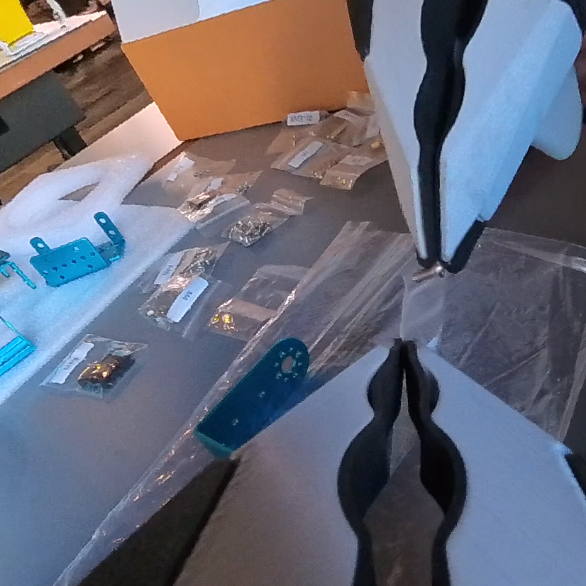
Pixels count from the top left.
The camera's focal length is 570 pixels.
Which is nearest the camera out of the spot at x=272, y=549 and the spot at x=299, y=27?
The spot at x=272, y=549, by the look of it.

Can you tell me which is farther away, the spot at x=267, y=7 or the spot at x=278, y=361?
The spot at x=267, y=7 is further.

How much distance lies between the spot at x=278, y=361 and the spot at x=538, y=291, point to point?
Somewhere around 123 millimeters.

